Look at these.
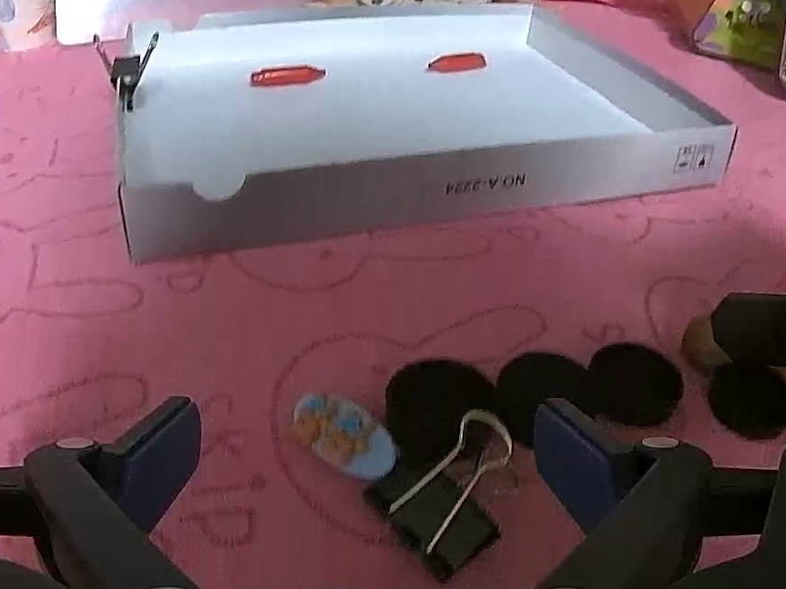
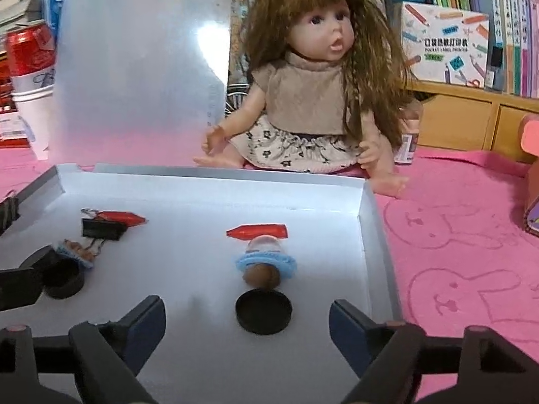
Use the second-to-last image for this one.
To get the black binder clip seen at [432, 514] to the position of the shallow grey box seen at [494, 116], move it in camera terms 2.2 inches right, 5.7 inches up and 8.7 inches forward.
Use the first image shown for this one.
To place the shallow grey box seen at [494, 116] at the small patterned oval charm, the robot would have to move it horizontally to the left in the image.
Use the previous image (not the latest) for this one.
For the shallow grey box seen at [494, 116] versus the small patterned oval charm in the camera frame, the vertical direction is up.
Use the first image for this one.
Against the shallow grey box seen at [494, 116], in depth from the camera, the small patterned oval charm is closer.
